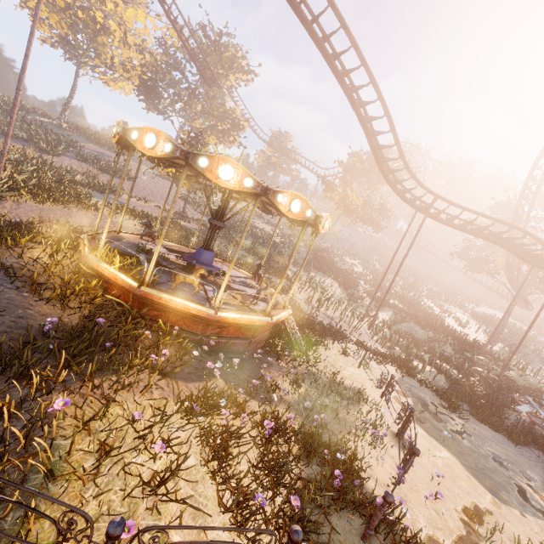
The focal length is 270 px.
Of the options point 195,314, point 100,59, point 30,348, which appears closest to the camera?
point 30,348

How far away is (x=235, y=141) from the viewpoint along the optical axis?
39.7 m

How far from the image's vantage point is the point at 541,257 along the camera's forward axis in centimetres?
1828

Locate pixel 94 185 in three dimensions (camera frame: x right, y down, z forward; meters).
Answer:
(-13.08, -6.37, 20.08)

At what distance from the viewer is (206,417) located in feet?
17.7

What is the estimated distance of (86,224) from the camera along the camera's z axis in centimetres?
1275

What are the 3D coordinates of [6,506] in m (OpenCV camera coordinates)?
(-2.98, 2.62, 3.05)

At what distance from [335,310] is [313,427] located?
12092mm

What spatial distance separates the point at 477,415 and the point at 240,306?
11.3 metres

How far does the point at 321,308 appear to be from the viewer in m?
18.4

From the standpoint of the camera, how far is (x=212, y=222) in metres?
10.2

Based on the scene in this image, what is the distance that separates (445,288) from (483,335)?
16.6 metres

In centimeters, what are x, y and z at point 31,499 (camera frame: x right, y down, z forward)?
(-276, 260, 311)

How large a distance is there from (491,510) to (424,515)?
2.56 meters

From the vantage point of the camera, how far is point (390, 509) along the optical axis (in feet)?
17.0

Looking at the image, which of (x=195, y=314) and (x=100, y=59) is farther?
(x=100, y=59)

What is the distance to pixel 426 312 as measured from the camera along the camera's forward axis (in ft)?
106

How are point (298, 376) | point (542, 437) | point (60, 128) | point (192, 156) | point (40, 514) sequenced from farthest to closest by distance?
1. point (60, 128)
2. point (542, 437)
3. point (298, 376)
4. point (192, 156)
5. point (40, 514)

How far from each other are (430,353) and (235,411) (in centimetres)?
1959

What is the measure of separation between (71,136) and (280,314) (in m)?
42.3

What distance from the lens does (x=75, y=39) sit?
32.2m

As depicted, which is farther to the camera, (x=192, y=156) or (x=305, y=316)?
(x=305, y=316)

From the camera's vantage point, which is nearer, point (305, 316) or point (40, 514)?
point (40, 514)
